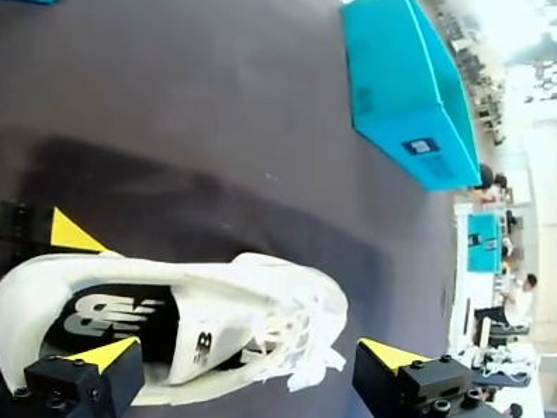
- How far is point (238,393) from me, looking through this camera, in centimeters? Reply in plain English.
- In camera coordinates, point (238,393) has a depth of 23.8 cm.
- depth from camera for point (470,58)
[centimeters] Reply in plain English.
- Point (470,58) sits 533.4 cm from the camera.
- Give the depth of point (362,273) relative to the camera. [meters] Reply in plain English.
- Point (362,273) is at a depth of 0.399 m.
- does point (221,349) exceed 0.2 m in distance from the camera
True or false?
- False
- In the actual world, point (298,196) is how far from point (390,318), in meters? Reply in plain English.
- The distance separating point (298,196) and point (390,318) is roughly 0.300 m.
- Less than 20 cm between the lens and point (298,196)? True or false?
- False
